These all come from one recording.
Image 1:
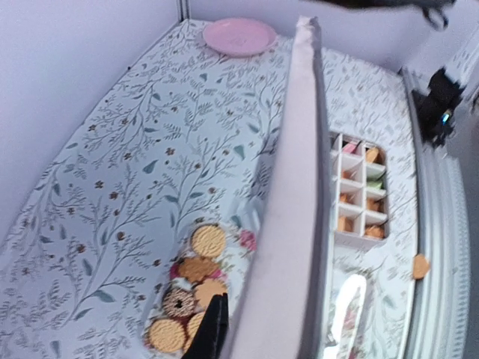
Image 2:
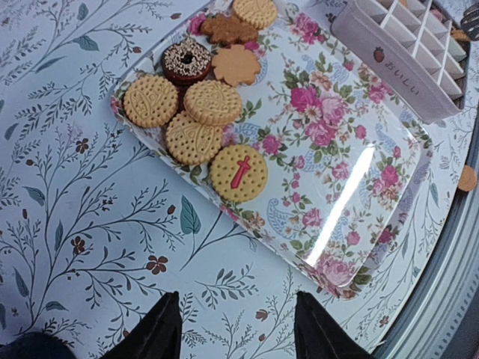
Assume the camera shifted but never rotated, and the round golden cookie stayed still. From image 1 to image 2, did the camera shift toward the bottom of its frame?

yes

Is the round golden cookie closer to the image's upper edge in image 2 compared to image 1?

yes

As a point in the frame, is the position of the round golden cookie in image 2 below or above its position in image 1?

above

